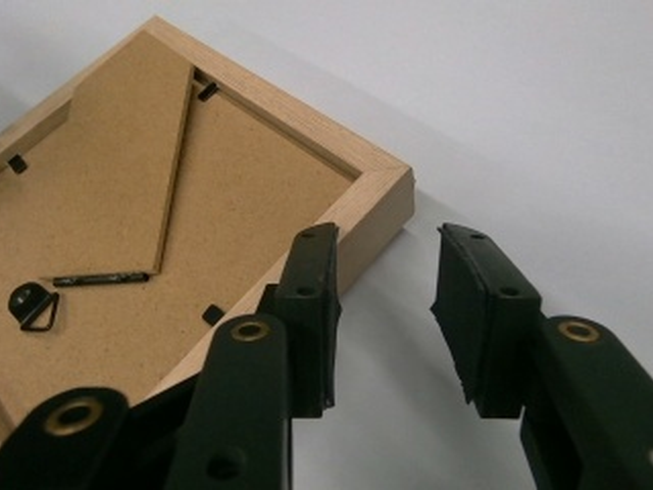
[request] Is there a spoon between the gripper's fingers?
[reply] No, there is no spoon between the gripper's fingers.
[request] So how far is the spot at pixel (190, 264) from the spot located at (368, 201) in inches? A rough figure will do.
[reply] 2 in
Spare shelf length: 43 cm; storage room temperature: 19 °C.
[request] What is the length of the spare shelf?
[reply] The spare shelf is 43 cm long.
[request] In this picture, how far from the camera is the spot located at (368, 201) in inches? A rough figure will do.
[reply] 4 in
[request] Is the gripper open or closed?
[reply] The gripper is open.
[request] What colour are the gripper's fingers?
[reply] The gripper's fingers are black.
